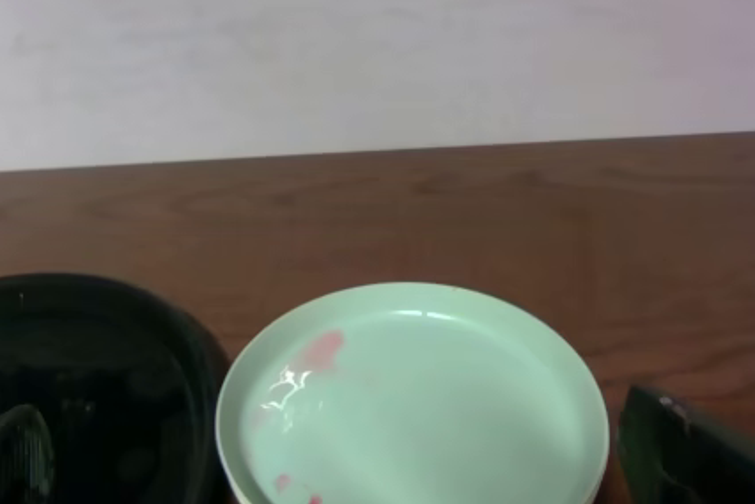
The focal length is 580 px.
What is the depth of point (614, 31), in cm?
53.0
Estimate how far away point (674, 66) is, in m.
0.540
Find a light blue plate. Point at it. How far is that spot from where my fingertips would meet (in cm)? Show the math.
Where the fingertips would meet: at (316, 443), depth ≈ 9.5 cm
Light blue plate: at (415, 430), depth ≈ 29.0 cm
Ahead = object depth - fingertip depth = 29.0 - 9.5 = 19.5 cm
Right of the fingertips ≈ 5.0 cm
Down from the fingertips ≈ 6.5 cm
Straight-line distance = sqrt(ahead^2 + right^2 + down^2) = sqrt(19.5^2 + 5.0^2 + 6.5^2) = 21.2 cm
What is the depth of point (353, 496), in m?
0.263
